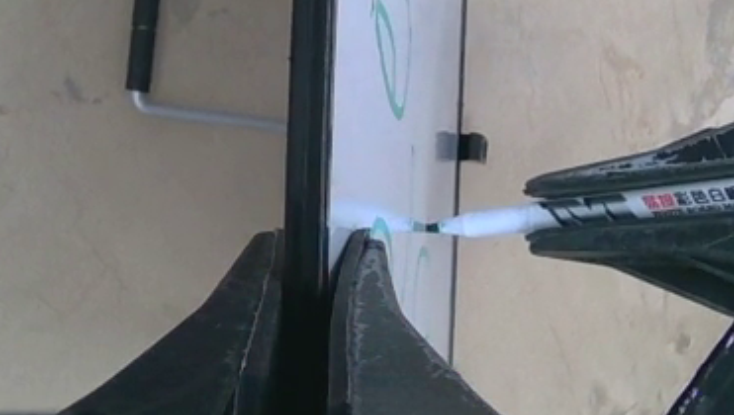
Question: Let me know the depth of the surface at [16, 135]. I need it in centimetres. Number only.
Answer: 33.2

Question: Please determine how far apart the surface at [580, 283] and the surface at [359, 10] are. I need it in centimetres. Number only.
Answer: 37.9

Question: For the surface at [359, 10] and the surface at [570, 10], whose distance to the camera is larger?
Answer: surface at [570, 10]

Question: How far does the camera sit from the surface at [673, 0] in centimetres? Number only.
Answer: 50.0

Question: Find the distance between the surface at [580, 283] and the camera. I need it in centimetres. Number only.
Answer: 48.7

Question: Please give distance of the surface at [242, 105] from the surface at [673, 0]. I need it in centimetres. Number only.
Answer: 28.1

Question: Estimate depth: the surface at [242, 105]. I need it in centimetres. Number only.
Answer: 37.6

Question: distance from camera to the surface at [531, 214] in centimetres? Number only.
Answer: 24.8

